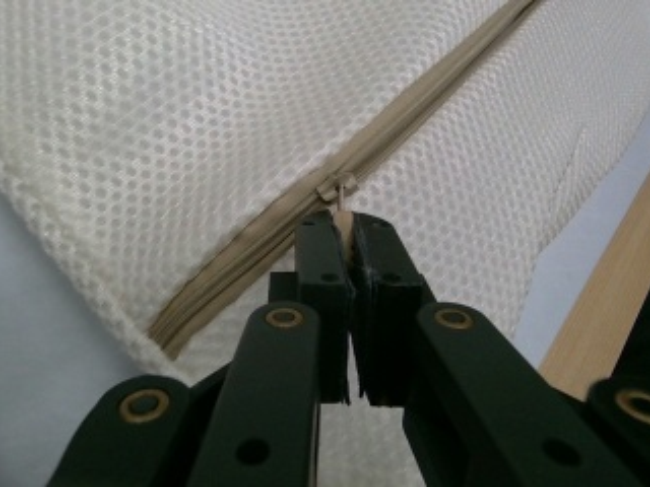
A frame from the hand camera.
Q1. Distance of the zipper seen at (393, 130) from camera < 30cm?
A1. Yes

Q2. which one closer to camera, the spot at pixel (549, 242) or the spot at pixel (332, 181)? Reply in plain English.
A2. Between the spot at pixel (549, 242) and the spot at pixel (332, 181), the one that comes first in depth is the spot at pixel (332, 181).

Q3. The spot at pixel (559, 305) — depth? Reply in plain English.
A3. From the viewpoint of this photo, the spot at pixel (559, 305) is 21.1cm away.

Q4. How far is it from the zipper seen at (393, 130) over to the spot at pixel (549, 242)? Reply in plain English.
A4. The zipper seen at (393, 130) and the spot at pixel (549, 242) are 11.7cm apart.

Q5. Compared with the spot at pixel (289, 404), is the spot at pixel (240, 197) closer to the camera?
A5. No

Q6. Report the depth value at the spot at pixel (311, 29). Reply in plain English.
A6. The depth of the spot at pixel (311, 29) is 17.3cm.

